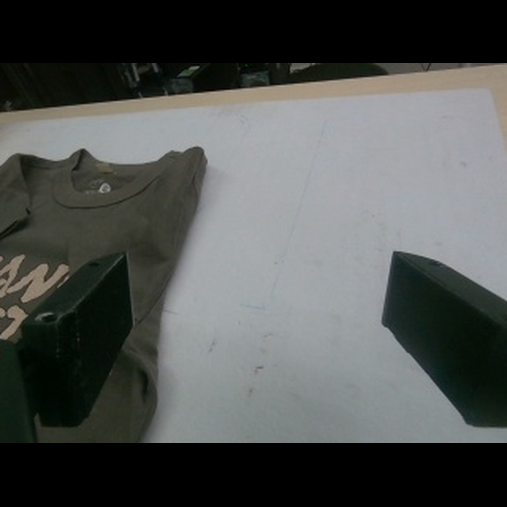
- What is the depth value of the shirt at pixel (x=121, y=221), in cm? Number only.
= 26.3
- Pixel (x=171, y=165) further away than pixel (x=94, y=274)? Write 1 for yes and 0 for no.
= 1
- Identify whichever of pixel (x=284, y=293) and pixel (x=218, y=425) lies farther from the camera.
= pixel (x=284, y=293)
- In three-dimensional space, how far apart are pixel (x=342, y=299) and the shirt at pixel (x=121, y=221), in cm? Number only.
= 17.7
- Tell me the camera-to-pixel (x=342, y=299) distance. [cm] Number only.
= 18.4
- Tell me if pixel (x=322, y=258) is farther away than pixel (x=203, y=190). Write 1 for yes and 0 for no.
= 0
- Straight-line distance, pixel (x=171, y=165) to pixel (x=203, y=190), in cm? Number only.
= 3.6
